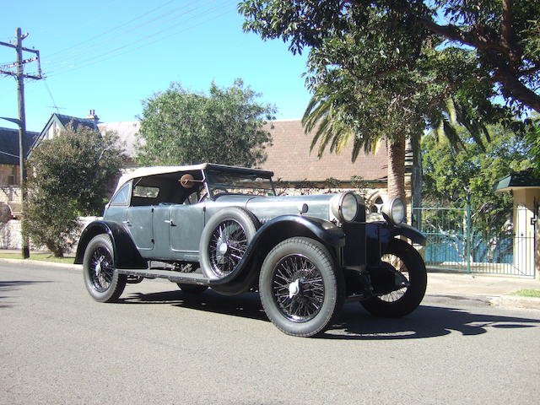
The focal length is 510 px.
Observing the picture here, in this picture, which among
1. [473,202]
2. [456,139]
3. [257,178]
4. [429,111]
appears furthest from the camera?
[473,202]

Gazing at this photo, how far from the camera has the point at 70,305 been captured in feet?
25.3

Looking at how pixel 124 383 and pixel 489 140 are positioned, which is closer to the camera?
pixel 124 383

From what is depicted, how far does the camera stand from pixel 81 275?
42.1 feet

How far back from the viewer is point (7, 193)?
37344mm

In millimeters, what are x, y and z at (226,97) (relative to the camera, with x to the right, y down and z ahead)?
(-1506, -3640, 17562)

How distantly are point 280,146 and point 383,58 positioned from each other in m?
16.4

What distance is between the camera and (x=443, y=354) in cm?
494

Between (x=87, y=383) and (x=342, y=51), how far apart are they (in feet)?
24.6

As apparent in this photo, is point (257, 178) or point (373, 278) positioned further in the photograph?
point (257, 178)

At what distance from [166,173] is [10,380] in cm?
424

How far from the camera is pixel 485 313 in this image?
758 cm

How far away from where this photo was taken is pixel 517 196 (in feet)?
47.5

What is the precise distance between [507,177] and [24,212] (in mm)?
15687

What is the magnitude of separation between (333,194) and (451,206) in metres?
27.3

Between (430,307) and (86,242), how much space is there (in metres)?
5.79

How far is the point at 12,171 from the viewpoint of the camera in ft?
136

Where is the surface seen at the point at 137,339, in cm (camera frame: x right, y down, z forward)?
(-146, 150, 555)

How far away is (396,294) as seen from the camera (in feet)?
23.0

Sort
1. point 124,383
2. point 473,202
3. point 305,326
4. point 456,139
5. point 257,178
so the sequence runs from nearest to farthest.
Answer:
point 124,383 < point 305,326 < point 257,178 < point 456,139 < point 473,202

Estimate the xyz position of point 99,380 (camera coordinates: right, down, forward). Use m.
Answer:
(-1.41, 1.47, 4.20)

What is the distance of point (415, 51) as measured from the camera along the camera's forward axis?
929 cm

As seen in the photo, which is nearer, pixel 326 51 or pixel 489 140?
pixel 326 51
